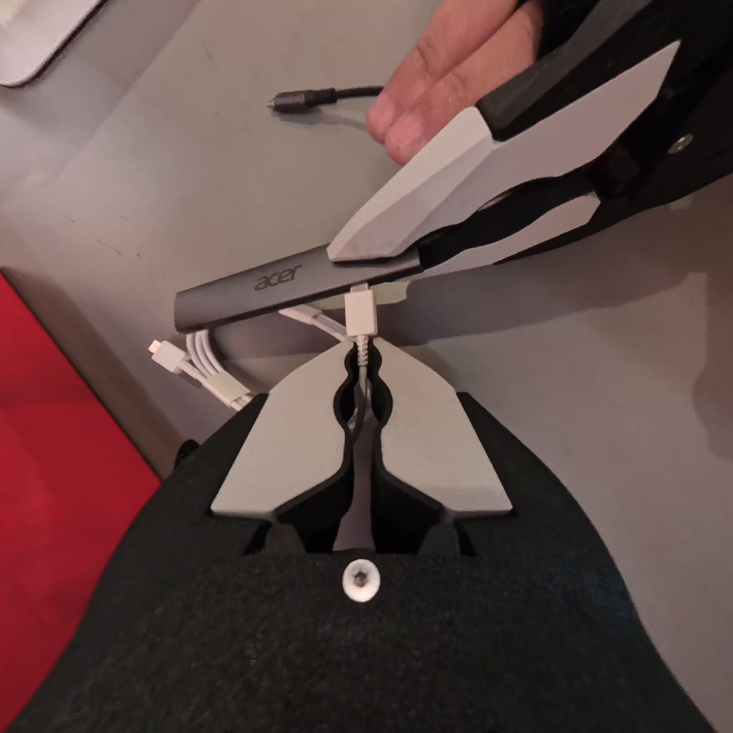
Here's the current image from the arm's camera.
Camera-to-dark grey hub at [277, 291] range in mm? Use a full sentence.
The camera sees the dark grey hub at [277, 291] at a depth of 128 mm.
Tell which is farther away: the grey table at [555, 396] or the point at [305, 35]. Use a full sentence.
Between the grey table at [555, 396] and the point at [305, 35], the one lying at greater depth is the point at [305, 35].
Please tell me the depth of the point at [97, 141] as seen from the camera. Report lengths in mm. Use a full sentence.
The camera is separated from the point at [97, 141] by 202 mm.
Which is farther from the spot the photo was taken from, the point at [294, 645] or the point at [571, 113]? Use a full sentence.
Of the pair the point at [294, 645] and the point at [571, 113], the one farther out is the point at [571, 113].
In this picture, how far from the camera is the point at [94, 63] in mm? Use a full sentence.
Looking through the camera, the point at [94, 63] is about 208 mm away.
Can you tell how far the point at [450, 159] is from the camera in mm? Use a full sentence.
Relative to the camera, the point at [450, 159] sits at a depth of 85 mm.
Range to the point at [491, 325] in mm? Use a full sentence.
The estimated depth of the point at [491, 325] from the camera is 155 mm.
